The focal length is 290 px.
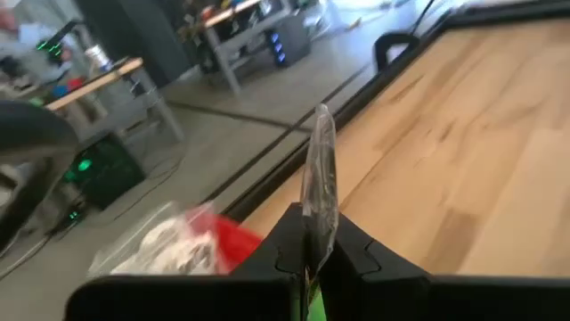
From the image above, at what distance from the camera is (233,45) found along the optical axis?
346.9cm

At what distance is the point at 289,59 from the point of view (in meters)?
3.680

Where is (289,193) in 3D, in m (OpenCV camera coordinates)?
(0.003, 0.040, 0.374)

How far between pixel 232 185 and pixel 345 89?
135.7 cm

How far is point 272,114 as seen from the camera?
2.723m

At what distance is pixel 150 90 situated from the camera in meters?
2.793

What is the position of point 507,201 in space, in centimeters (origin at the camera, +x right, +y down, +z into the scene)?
(20.0, 3.5, 25.9)

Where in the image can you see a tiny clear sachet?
[318,178]

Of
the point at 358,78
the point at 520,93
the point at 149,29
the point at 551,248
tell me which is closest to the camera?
the point at 551,248

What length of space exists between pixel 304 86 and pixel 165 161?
1.569 metres

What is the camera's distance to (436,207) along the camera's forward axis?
0.924 ft

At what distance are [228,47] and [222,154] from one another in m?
1.645

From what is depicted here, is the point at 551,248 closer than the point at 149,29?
Yes

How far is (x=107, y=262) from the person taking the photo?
245 mm

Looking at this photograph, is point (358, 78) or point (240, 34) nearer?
point (358, 78)

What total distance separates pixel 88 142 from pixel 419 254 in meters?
2.699

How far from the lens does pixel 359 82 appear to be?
2623mm

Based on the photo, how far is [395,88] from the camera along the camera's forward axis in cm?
49.6
